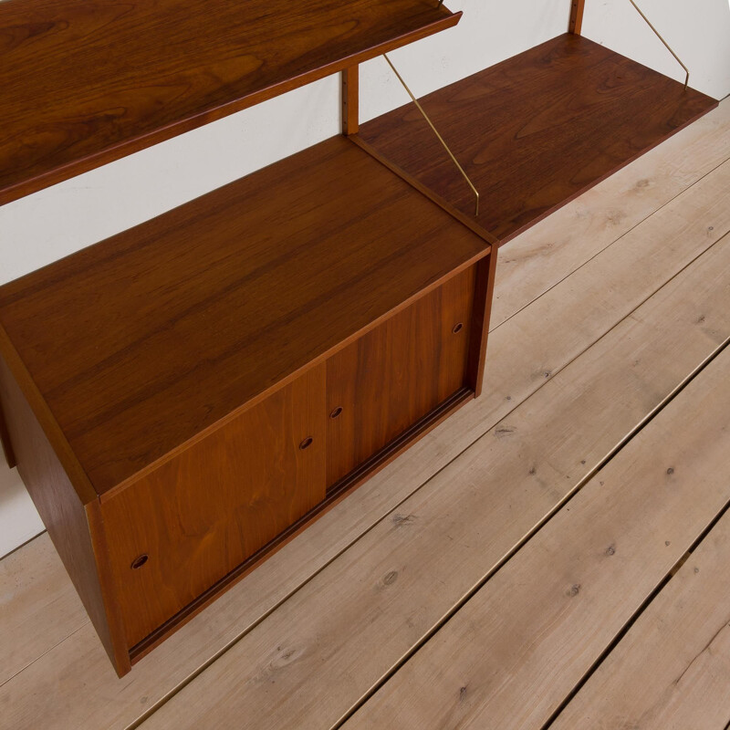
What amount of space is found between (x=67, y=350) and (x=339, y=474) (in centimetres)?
65

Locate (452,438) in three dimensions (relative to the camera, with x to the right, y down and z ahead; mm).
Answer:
(209, 176, 2074)

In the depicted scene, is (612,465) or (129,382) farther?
(612,465)

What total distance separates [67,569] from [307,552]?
0.49 meters

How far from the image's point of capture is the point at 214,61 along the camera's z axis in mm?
1254

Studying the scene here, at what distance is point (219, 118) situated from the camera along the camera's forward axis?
119cm

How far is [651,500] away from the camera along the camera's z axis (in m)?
1.96

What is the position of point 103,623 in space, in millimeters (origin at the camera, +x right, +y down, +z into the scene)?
(-452, 448, 1495)

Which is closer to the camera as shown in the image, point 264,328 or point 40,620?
point 264,328

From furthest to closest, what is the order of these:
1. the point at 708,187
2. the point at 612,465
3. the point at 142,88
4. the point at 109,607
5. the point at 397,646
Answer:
1. the point at 708,187
2. the point at 612,465
3. the point at 397,646
4. the point at 109,607
5. the point at 142,88

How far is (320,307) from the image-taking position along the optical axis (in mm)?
1469

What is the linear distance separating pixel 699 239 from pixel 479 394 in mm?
1074

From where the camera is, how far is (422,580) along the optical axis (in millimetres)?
1811

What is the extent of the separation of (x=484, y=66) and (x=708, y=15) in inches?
49.0

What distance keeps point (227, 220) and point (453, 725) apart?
1028 millimetres

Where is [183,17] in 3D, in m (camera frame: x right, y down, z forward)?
(-0.27, -0.53, 1.31)

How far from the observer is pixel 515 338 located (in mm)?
2320

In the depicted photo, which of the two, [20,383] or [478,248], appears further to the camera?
[478,248]

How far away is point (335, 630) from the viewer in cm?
173

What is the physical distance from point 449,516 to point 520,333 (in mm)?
636

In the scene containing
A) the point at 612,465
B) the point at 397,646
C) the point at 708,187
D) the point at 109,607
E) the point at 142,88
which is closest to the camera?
the point at 142,88

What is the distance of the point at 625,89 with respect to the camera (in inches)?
80.2

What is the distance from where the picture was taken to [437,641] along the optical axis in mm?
1717
